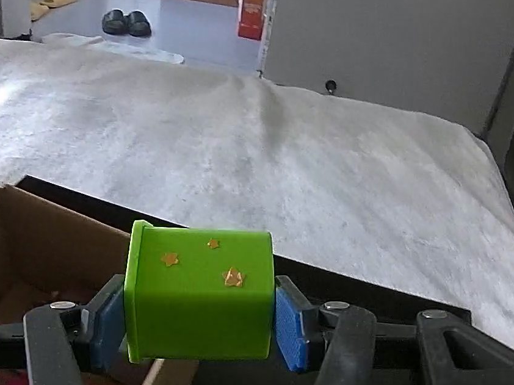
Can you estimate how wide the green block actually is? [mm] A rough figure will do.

40mm.

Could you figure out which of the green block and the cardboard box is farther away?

The cardboard box.

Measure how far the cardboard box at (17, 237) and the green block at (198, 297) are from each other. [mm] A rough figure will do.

194mm.

